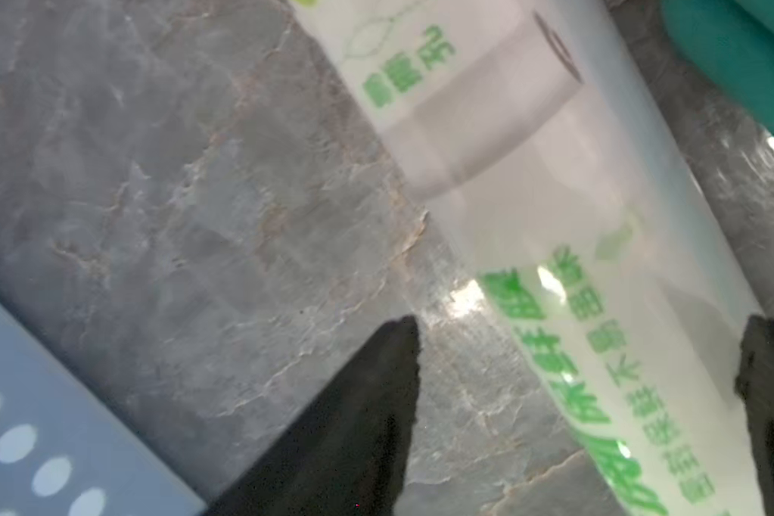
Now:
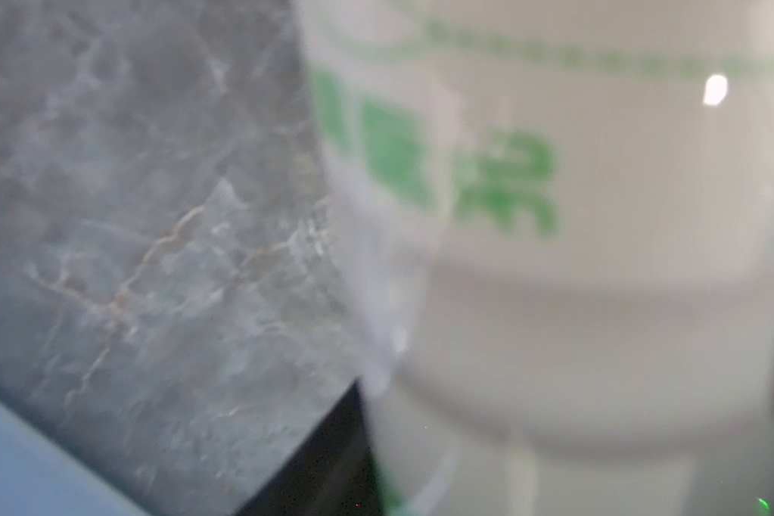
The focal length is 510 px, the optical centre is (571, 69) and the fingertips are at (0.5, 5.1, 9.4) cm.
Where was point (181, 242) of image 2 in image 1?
[121, 208]
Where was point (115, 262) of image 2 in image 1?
[91, 229]
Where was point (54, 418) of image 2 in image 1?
[75, 358]
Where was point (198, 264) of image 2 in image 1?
[132, 223]
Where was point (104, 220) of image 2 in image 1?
[81, 200]
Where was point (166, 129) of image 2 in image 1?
[101, 135]
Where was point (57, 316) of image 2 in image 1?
[66, 274]
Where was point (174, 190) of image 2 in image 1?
[111, 173]
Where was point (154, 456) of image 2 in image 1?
[134, 384]
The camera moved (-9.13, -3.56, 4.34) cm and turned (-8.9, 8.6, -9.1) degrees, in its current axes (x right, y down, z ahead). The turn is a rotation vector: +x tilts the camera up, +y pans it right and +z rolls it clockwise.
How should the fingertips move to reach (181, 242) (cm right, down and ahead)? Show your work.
Match in image 1: (121, 208)
Lens distortion: small
Without the rotation = (121, 208) rotated by (8.9, -8.6, 9.1) degrees = (-38, 53)
Parallax in x = -38 - 181 = -219 px
Pixels from centre = -38 - 571 = -609 px
Depth = (focal length * move right - pixels from centre * move ahead) / parallax = (510 * (-9.13) - (-609) * 4.34) / (-219) = (-4656.3 - (-2643.06)) / (-219) = -2013.24 / (-219) = 9.2 cm
Right of the camera ~ -7.1 cm
Down from the camera ~ 2.9 cm
Offset = (right, down, depth) - fingertips = (-7.1, 2.9, 9.2) - (0.5, 5.1, 9.4) = (-7.6, -2.2, -0.2) cm
Between the fingers? no
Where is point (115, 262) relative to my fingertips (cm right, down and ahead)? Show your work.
Match in image 1: (91, 229)
Lens distortion: small
Without the rotation = (91, 229) rotated by (8.9, -8.6, 9.1) degrees = (-78, 71)
Parallax in x = -78 - 115 = -193 px
Pixels from centre = -78 - 571 = -649 px
Depth = (focal length * move right - pixels from centre * move ahead) / parallax = (510 * (-9.13) - (-649) * 4.34) / (-193) = (-4656.3 - (-2816.66)) / (-193) = -1839.64 / (-193) = 9.5 cm
Right of the camera ~ -8.6 cm
Down from the camera ~ 3.4 cm
Offset = (right, down, depth) - fingertips = (-8.6, 3.4, 9.5) - (0.5, 5.1, 9.4) = (-9.1, -1.7, 0.1) cm
Between the fingers? no
